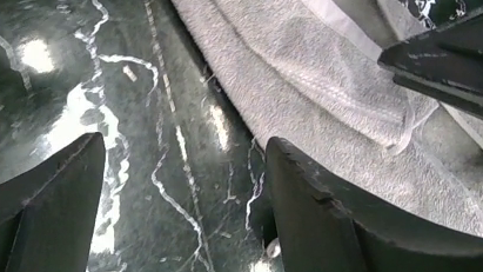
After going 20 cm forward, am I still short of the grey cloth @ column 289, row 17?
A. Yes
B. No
B
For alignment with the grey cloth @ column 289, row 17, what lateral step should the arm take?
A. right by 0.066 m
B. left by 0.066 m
A
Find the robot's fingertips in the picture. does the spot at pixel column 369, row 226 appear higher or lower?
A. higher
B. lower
B
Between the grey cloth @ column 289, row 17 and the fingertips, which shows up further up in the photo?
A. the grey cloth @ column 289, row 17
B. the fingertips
A
